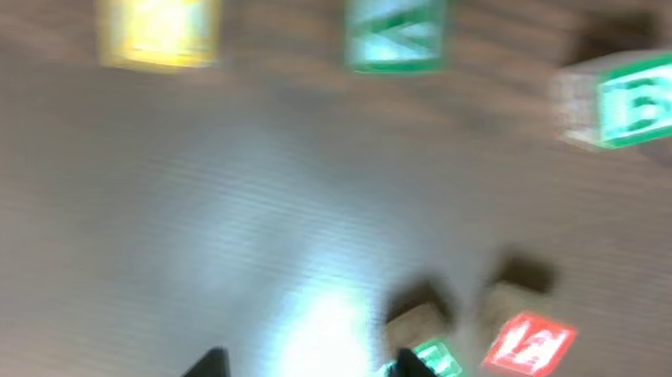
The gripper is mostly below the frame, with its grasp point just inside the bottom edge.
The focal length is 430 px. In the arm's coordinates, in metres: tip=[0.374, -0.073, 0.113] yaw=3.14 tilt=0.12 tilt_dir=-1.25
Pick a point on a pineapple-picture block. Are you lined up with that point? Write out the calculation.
Pineapple-picture block: pixel (624, 92)
Where the gripper would land: (313, 209)
Error right in the picture ≈ 0.112 m
Error up in the picture ≈ 0.058 m
Picture right, in the arm's axes = (cos(yaw), sin(yaw)) = (cos(3.14), sin(3.14)) = (-1.000, 0.002)
Picture up, in the arm's axes = (-sin(yaw), cos(yaw)) = (-0.002, -1.000)
Move = error right × picture right + error up × picture up = 0.112 × (-1.000, 0.002) + 0.058 × (-0.002, -1.000) = (-0.112, -0.058) m
New position = tip + move = (0.374, -0.073) + (-0.112, -0.058) = (0.262, -0.131) m
Length of the move = √((-0.112)² + (-0.058)²) = 0.126 m
Lined up (within 0.02 m)? 0.126 ≥ 0.02, so no
